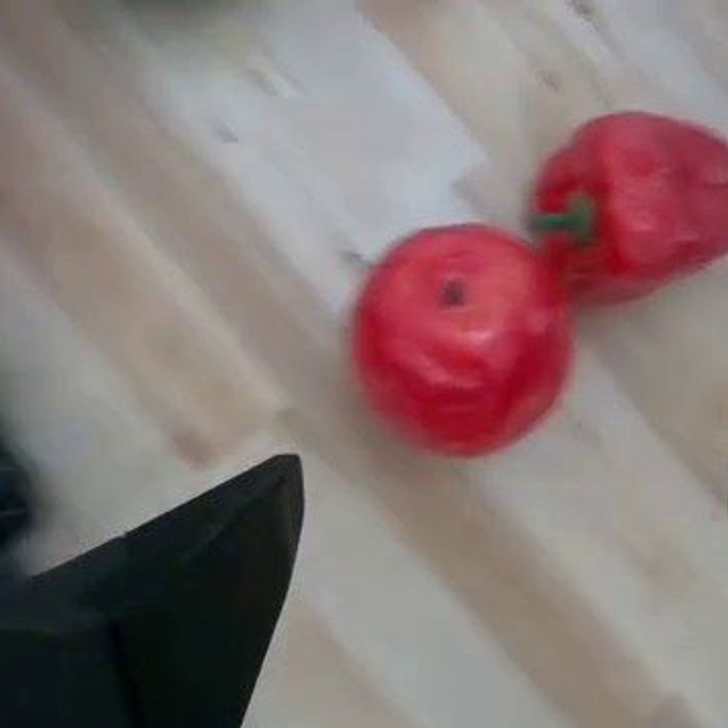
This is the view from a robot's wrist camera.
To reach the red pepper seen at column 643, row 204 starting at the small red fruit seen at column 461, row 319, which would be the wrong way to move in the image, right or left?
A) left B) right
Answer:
A
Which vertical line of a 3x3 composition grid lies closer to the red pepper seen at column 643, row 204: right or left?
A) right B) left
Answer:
A
